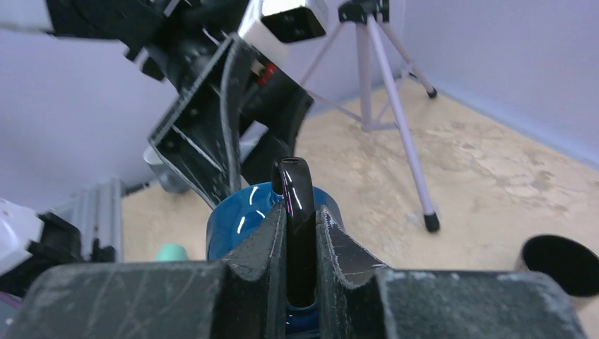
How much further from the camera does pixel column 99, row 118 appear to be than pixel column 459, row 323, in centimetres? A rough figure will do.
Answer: The gap is 53 cm.
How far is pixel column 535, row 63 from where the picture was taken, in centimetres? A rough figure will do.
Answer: Close to 51 cm.
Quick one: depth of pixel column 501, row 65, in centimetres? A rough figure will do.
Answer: Somewhere near 56 cm.
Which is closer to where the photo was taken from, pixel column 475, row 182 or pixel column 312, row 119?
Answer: Pixel column 475, row 182, I think.
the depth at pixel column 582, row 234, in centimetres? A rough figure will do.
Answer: It's about 39 cm away.
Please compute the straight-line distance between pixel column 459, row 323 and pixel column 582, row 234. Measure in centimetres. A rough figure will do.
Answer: Somewhere around 50 cm.
